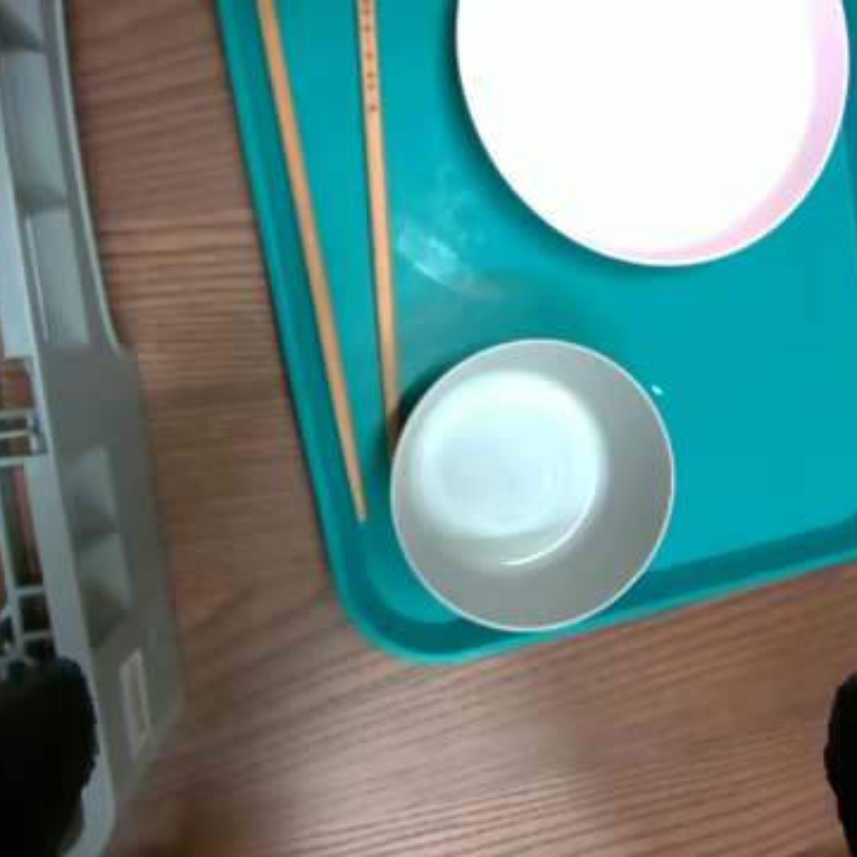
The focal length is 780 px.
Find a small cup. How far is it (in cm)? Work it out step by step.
Pixel: (534, 465)
Edge pixels: (532, 341), (532, 629)
Apparent size = 629 - 341 = 288 px
Physical size ≈ 12.2 cm
Depth = focal length · physical size / apparent size = 780 · 12.2 / 288 = 33.0 cm
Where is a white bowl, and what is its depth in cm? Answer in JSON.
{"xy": [655, 105], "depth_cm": 35.7}
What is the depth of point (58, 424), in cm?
23.6
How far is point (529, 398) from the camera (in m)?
0.353
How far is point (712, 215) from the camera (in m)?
0.365
